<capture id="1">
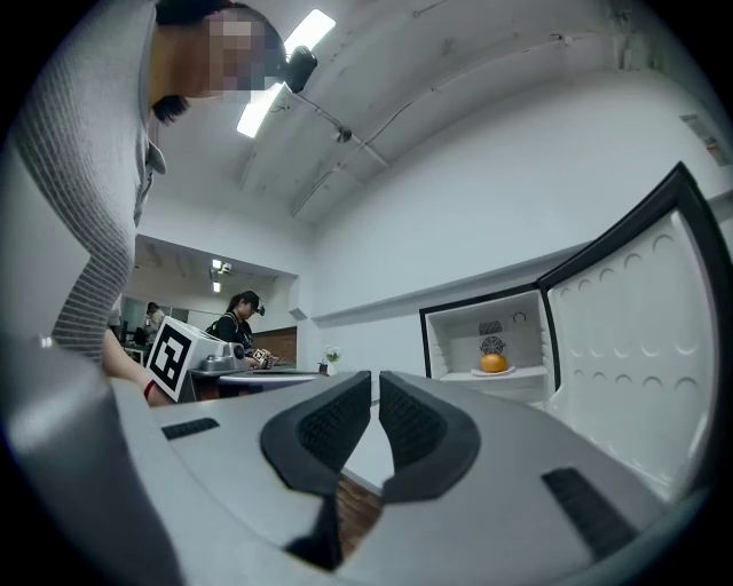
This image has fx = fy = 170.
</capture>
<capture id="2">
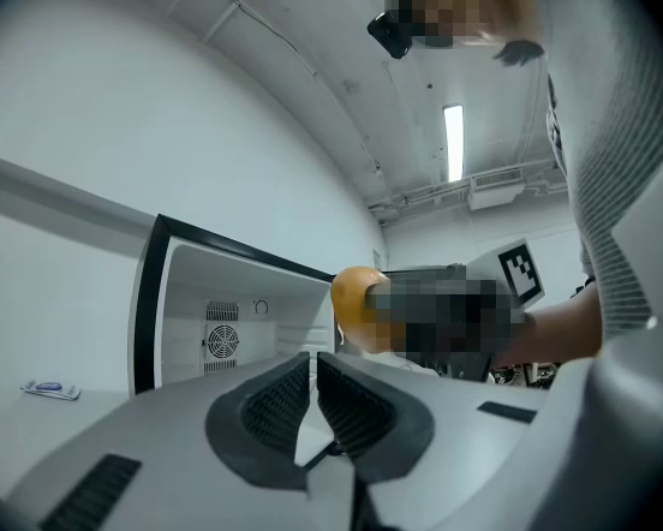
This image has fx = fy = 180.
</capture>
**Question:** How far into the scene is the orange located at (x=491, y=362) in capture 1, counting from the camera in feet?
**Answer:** 1.6 feet

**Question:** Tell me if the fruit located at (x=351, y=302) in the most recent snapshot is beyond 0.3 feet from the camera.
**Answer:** Yes

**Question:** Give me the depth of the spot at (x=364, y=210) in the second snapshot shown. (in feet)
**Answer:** 9.7 feet

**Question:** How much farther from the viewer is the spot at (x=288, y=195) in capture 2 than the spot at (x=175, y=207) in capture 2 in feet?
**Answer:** 2.3 feet

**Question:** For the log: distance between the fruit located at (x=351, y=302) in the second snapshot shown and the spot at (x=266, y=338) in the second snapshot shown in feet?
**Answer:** 1.4 feet

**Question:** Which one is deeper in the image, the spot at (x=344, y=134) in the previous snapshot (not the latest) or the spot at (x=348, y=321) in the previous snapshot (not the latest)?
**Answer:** The spot at (x=348, y=321) in the previous snapshot (not the latest)

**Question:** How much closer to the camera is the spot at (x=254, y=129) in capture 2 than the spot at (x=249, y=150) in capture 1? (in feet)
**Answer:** 1.8 feet

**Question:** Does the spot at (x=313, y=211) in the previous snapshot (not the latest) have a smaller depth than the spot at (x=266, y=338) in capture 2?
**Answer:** No

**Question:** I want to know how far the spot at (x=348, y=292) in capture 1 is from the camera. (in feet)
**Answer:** 6.2 feet

